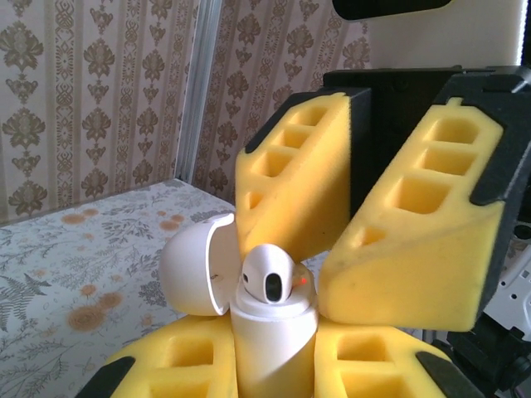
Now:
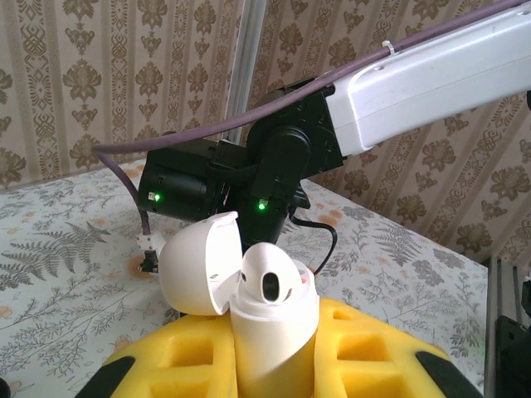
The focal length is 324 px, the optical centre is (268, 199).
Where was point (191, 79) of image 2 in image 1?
[140, 122]
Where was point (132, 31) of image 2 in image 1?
[78, 80]
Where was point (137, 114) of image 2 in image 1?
[84, 159]
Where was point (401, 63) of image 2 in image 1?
hidden
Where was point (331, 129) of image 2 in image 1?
moved
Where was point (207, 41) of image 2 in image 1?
[156, 87]
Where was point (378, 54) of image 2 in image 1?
moved
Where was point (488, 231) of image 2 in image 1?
hidden
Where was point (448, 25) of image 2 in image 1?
moved
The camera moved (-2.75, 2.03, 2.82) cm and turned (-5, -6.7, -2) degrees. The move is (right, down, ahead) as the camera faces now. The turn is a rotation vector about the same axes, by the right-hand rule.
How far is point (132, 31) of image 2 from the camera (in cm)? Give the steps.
In image 1: (78, 80)
Lens distortion: small
Without the rotation = (78, 80) rotated by (5, 6.7, 2) degrees = (125, 49)
Shift in y = 49 - 31 = 18 px
Pixels from centre = 49 - 199 = -150 px
Depth = (focal length × move down - pixels from centre × move ahead) / shift = (324 × 2.03 - (-150) × 2.82) / 18 = (657.72 - (-423)) / 18 = 1080.72 / 18 = 60.0 cm
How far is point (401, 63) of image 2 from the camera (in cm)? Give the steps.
In image 1: hidden, so can't triangulate
Depth ≈ 21.9 cm
